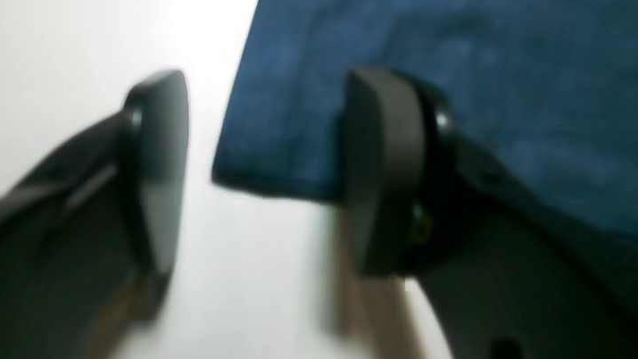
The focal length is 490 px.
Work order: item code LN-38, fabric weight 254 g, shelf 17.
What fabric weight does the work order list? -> 254 g
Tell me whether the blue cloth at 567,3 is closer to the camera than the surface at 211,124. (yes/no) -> no
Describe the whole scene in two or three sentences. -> A dark blue piece of cloth lies on a white surface, with one corner pointing toward the lower left. Two dark gripper fingers reach in from the bottom of the view, one to the left of the cloth and one over it. The picture is quite blurry.
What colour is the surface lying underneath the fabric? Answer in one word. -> White
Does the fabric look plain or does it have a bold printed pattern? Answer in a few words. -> Plain, with slight mottling
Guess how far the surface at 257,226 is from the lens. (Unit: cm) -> Approximately 12.4 centimeters.
